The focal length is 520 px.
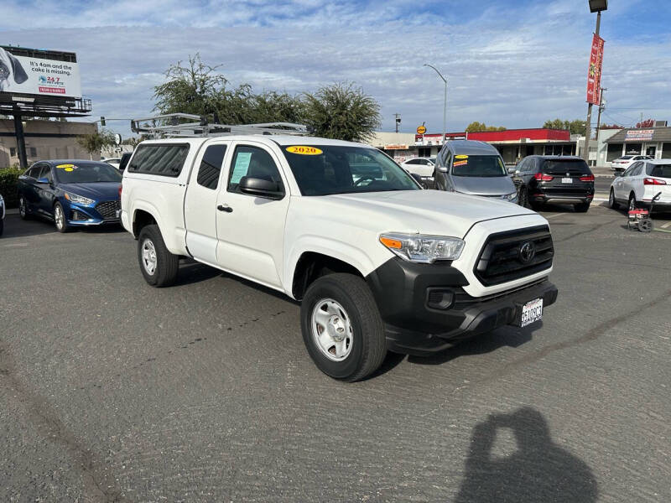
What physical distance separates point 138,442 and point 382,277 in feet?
5.94

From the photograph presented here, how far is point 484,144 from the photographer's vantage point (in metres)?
14.7

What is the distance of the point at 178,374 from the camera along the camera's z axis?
4016 millimetres

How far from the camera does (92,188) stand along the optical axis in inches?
448

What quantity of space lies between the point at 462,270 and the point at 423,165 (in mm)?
25381

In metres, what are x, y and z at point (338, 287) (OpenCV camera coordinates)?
(0.02, 0.26, 3.68)

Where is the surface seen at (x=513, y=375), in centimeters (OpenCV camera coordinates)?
(138, 97, 400)

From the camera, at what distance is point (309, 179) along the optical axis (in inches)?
177

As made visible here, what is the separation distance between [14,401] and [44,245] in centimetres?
711

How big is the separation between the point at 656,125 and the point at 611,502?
81079 mm

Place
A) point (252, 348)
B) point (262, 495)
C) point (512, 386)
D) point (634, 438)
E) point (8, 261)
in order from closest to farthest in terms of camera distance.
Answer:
point (262, 495) < point (634, 438) < point (512, 386) < point (252, 348) < point (8, 261)

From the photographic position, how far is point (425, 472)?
281 centimetres

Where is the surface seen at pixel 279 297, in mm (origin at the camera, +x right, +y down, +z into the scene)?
(-653, 536, 6047)

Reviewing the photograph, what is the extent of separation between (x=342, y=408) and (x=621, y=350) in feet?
8.80

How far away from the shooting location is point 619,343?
470 cm

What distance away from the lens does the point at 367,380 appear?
3.92 metres

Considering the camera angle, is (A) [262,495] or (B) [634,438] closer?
(A) [262,495]

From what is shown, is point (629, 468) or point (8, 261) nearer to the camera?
point (629, 468)

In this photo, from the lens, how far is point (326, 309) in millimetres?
3971

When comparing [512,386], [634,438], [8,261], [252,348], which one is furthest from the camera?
[8,261]

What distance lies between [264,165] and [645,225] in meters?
10.0

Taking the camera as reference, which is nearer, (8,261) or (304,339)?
(304,339)

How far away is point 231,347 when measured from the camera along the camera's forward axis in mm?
4566
